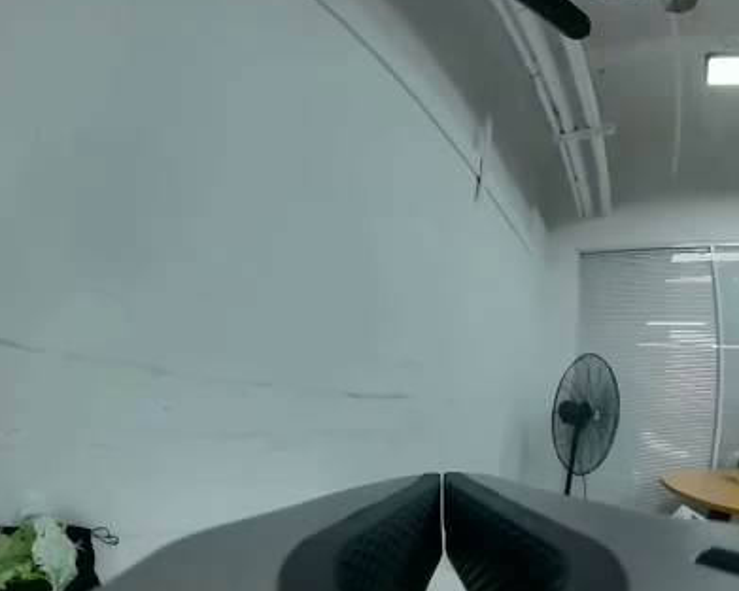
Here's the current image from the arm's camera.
From where this photo was taken, how far away is the point at column 581, row 218? A rough figure will do.
2.2 m
At what distance from the camera does the point at column 598, row 257 appear? A rough figure will do.
2.0 m
For this image, is the camera closer to the point at column 673, row 399 or not, when compared with the point at column 203, row 391? Yes or no?
no
Taking 0.3 m as the threshold, is the point at column 288, row 110 beyond it from the camera? Yes or no?
yes
How far is the point at column 456, row 395 from where the picture was taken? A rough figure will do.
1.1 m
From the viewpoint of this shot, is the point at column 620, row 204 under 1.3 m away? Yes or no?
no
